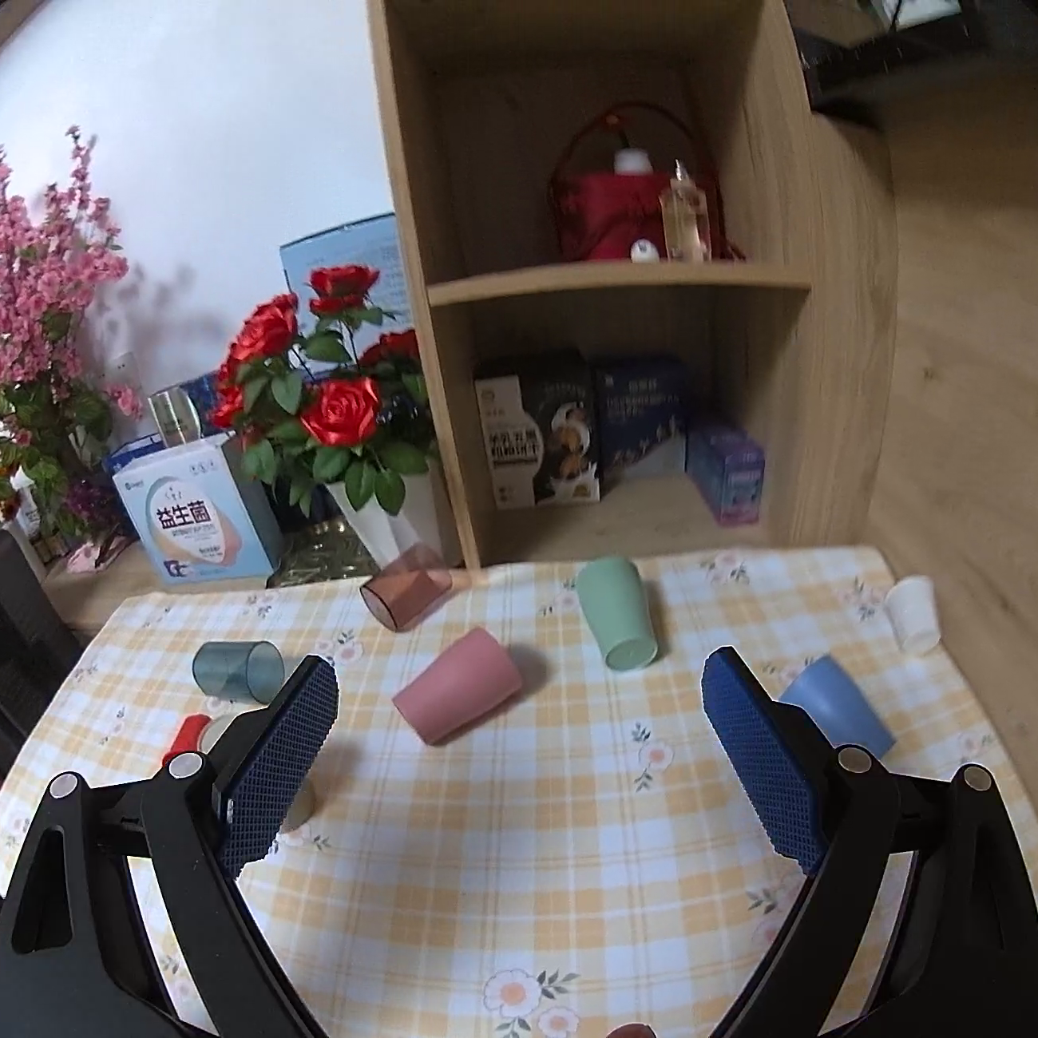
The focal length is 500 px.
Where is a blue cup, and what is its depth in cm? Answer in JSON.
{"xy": [822, 690], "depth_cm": 32.8}
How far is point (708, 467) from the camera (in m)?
0.72
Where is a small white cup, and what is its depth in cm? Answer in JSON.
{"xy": [911, 604], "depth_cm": 39.6}
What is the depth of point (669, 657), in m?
0.47
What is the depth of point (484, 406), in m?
0.71
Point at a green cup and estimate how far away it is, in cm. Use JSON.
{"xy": [609, 585], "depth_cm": 48.6}
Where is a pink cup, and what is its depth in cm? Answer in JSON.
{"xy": [472, 675], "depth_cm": 41.5}
